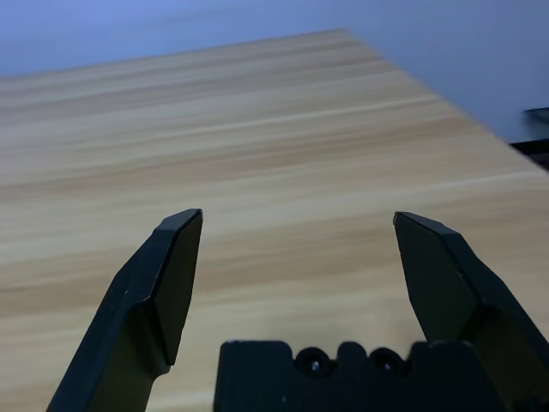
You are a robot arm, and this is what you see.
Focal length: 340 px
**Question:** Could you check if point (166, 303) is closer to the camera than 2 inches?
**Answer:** No.

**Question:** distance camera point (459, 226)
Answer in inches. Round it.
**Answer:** 11 inches.

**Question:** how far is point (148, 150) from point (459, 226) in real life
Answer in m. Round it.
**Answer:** 0.38 metres.

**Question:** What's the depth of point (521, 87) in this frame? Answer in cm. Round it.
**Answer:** 99 centimetres.

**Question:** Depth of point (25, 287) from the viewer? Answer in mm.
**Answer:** 288 millimetres.

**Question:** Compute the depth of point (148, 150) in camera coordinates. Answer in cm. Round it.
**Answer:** 45 centimetres.

